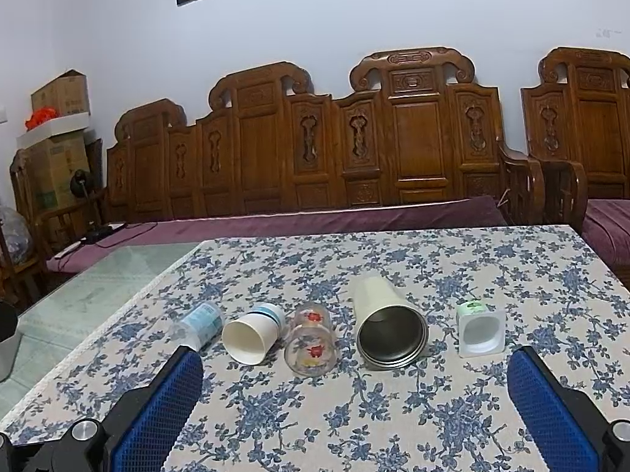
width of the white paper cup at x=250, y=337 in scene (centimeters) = 6.2
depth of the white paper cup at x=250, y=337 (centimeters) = 49.2
